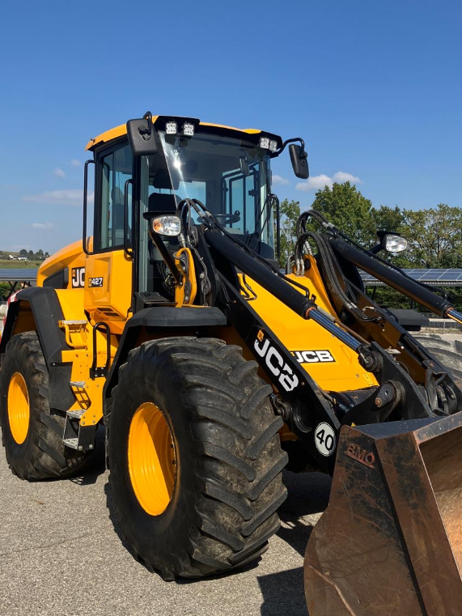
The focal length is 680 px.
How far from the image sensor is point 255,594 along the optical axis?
3538 mm

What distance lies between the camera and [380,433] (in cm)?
238

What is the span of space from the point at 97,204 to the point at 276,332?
2252 mm

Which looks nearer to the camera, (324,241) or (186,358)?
(186,358)

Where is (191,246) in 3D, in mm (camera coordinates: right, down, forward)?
(-257, -397, 4447)

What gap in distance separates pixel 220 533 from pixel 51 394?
278cm

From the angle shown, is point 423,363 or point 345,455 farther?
point 423,363

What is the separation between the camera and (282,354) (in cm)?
365

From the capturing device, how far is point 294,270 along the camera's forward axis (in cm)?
526

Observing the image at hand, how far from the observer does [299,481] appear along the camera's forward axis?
5.67m

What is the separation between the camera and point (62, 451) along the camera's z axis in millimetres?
5569

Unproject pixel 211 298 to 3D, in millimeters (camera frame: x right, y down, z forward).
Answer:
(-120, -59, 4241)

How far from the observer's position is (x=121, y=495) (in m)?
4.02

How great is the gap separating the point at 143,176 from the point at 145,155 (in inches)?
30.2

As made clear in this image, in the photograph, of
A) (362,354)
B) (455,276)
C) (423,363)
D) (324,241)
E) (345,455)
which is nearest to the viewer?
(345,455)

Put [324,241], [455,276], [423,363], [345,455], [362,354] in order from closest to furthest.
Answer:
[345,455], [362,354], [423,363], [324,241], [455,276]

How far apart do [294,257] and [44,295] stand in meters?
2.28

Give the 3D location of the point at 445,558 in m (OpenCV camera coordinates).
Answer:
(0.67, 0.78, 2.10)

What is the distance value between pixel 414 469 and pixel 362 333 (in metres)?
2.51

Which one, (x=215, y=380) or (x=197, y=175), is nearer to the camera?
(x=215, y=380)

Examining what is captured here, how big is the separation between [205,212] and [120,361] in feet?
3.74

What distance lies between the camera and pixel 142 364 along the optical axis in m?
3.84

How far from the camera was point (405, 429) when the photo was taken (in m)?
2.33
